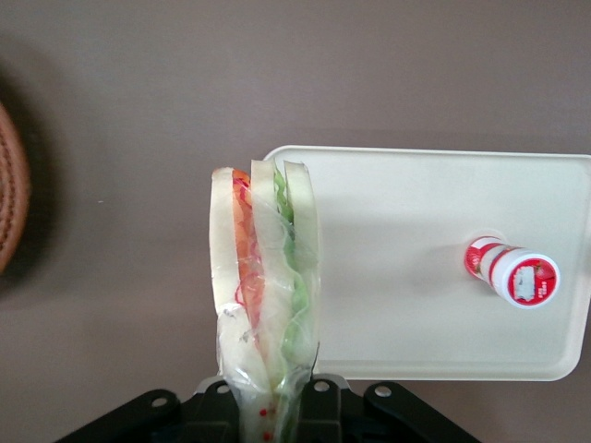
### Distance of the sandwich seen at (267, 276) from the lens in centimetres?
14.1

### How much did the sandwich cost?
Can't tell from the photo

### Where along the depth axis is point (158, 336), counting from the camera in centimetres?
41.3

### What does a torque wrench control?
How tightly a fastener is turned

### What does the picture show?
A wrapped sandwich at a black gripper, above a grey surface with a white tray holding a small red and white container, and part of a brown object at the left edge.

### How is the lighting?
Soft and rather dim

